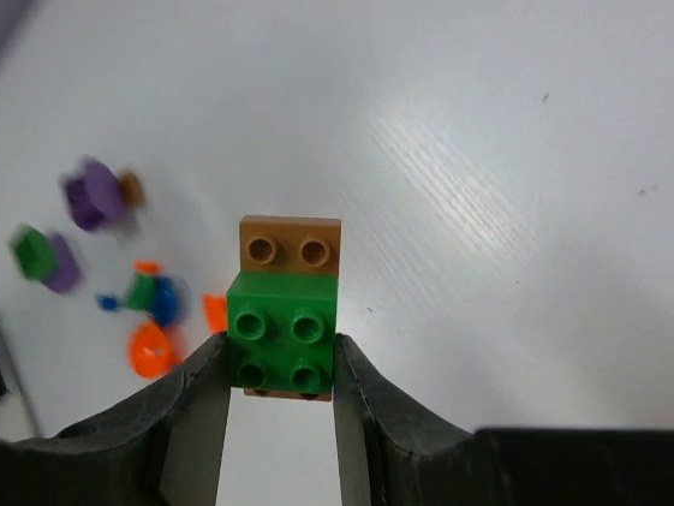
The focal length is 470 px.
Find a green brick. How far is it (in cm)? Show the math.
Location: (282, 325)
Endpoints: (277, 389), (283, 273)
Apparent size = sqrt((283 - 277)^2 + (389 - 273)^2) = 116 px
Actual size ≈ 3.5 cm
Distance = focal length * actual size / apparent size = 470 * 3.5 / 116 = 14.2 cm
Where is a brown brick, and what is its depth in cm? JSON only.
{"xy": [290, 245], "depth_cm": 14.5}
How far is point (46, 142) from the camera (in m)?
0.524
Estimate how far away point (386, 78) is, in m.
0.337
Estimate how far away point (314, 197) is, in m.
0.361
